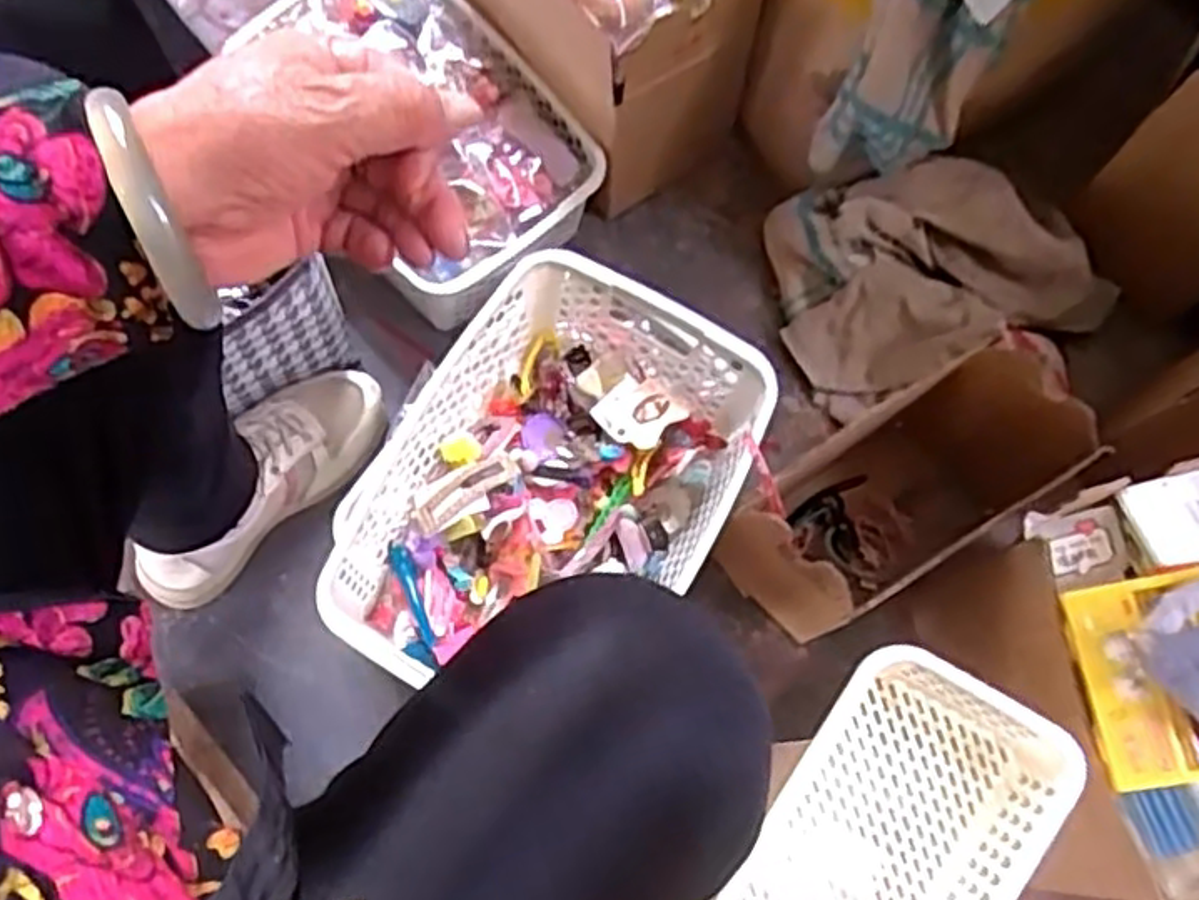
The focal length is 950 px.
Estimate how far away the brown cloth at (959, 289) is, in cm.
77.0
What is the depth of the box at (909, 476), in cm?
68.6
